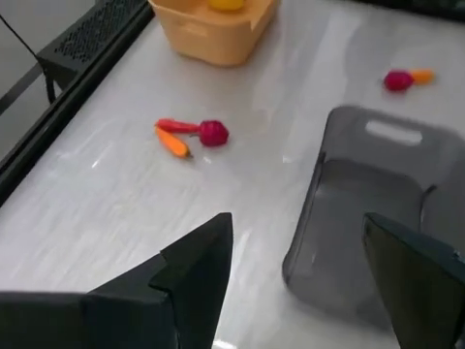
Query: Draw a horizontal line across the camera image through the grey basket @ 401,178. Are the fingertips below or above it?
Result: below
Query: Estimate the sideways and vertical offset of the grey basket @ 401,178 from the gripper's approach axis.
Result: 0.141 metres right; 0.069 metres down
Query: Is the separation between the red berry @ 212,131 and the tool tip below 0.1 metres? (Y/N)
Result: N
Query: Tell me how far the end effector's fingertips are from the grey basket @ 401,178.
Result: 0.290 metres
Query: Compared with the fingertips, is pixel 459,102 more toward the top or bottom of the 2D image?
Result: top
